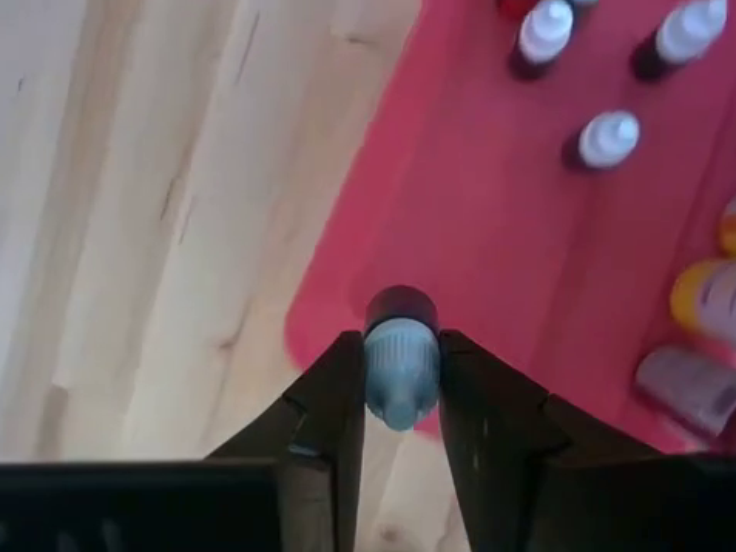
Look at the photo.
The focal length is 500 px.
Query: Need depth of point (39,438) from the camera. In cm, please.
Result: It's about 25.7 cm away.
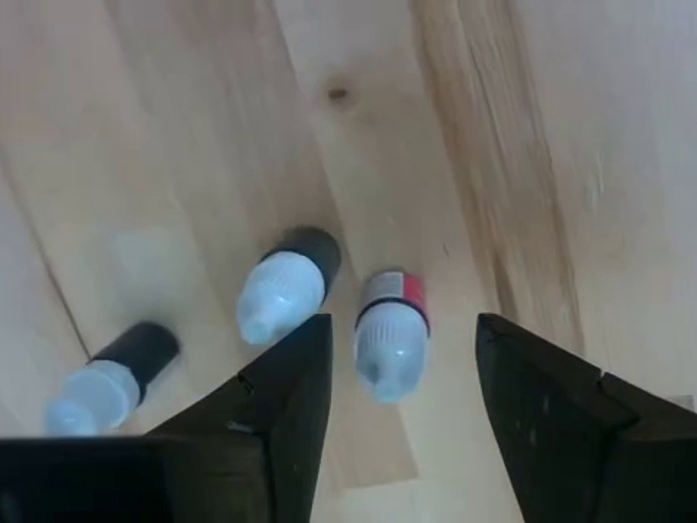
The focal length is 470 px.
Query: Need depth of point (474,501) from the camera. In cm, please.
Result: It's about 15.6 cm away.
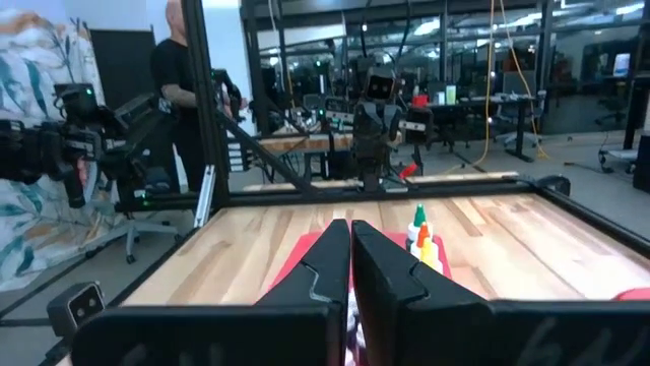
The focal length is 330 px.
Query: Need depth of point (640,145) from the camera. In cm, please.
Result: It's about 287.8 cm away.
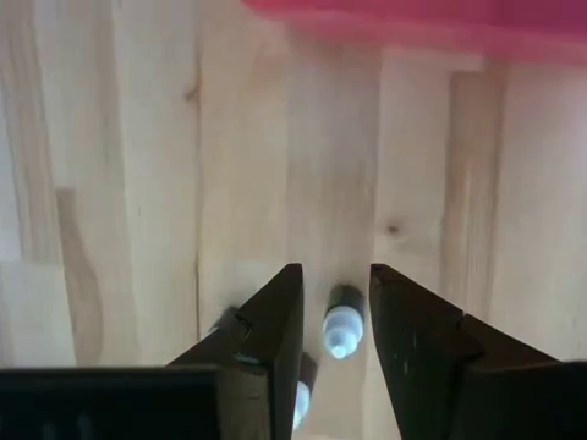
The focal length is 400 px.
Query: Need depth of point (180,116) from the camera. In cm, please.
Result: It's about 20.3 cm away.
